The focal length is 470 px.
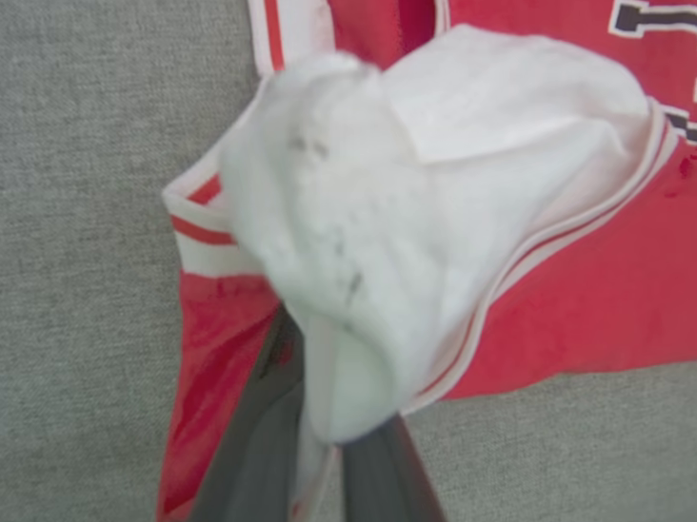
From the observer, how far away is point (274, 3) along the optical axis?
0.128m

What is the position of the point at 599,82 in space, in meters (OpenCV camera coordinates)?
(0.064, -0.046, 0.126)

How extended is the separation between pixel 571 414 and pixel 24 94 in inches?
7.63

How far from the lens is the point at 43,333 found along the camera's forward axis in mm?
114

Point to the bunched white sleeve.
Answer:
(451,159)

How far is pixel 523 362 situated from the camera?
147mm

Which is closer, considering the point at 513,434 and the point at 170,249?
the point at 170,249

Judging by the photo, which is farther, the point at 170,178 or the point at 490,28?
the point at 490,28

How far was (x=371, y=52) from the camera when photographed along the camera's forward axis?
0.133 meters

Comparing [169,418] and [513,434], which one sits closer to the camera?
[169,418]

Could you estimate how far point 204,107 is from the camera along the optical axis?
0.125m

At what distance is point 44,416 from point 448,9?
0.161 meters

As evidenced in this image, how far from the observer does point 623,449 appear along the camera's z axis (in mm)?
172

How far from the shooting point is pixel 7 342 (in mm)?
112

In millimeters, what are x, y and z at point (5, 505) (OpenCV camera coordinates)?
(-93, 67, 113)

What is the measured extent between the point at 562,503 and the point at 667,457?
0.152 feet

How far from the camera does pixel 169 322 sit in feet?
0.405

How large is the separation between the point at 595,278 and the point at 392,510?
119 millimetres
